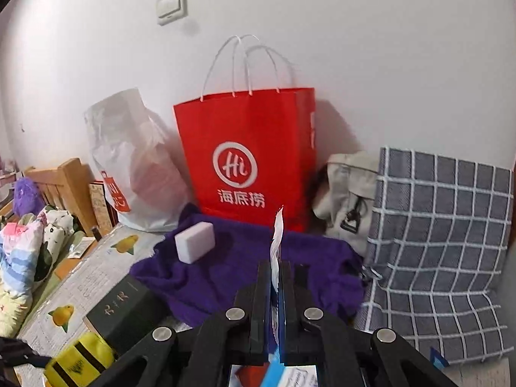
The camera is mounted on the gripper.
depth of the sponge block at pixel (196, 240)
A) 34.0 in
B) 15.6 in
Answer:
B
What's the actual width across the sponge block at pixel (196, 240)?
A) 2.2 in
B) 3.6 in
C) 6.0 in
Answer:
A
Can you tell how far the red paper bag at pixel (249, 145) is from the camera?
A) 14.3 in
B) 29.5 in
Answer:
A
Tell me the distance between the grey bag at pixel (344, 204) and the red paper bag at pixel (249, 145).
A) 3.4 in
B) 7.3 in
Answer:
B
